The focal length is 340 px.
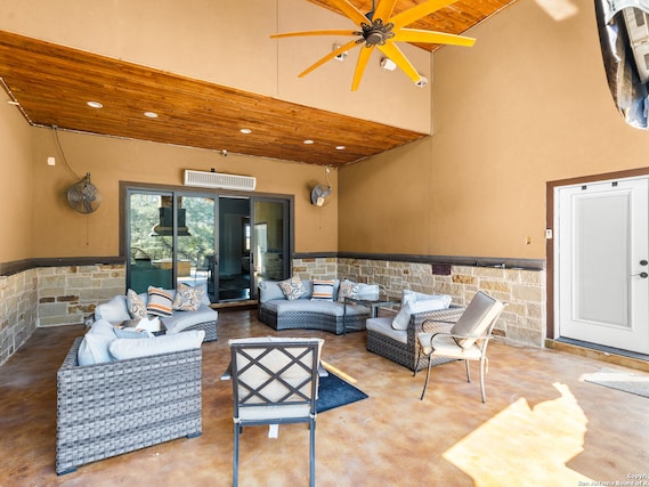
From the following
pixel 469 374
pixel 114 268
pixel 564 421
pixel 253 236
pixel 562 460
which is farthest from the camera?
pixel 253 236

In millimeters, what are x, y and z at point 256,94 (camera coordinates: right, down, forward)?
(-826, -1790, 3999)

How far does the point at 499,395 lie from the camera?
305cm

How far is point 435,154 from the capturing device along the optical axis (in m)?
5.61

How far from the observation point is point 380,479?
194 cm

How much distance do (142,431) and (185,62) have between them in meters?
3.50

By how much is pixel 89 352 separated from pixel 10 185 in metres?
3.44

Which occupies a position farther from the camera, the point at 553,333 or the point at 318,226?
the point at 318,226

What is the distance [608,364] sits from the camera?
3.79 metres

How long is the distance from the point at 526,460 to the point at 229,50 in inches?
180

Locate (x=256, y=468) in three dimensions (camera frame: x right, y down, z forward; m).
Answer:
(-0.41, 1.35, 2.00)

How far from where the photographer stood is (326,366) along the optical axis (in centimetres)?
368

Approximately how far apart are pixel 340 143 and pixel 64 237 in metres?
4.87

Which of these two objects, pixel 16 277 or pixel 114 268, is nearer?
pixel 16 277

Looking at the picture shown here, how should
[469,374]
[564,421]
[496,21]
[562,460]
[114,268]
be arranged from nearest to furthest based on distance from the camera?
[562,460] → [564,421] → [469,374] → [496,21] → [114,268]

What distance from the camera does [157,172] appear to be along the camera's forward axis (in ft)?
19.6

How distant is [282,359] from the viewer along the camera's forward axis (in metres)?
1.82

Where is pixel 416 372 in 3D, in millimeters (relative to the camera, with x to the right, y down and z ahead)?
(942, 1324, 3497)

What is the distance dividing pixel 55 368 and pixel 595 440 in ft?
15.9

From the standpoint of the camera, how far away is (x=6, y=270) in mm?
3723

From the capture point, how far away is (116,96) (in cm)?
403

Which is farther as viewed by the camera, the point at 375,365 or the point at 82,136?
the point at 82,136

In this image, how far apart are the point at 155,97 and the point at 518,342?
18.5ft
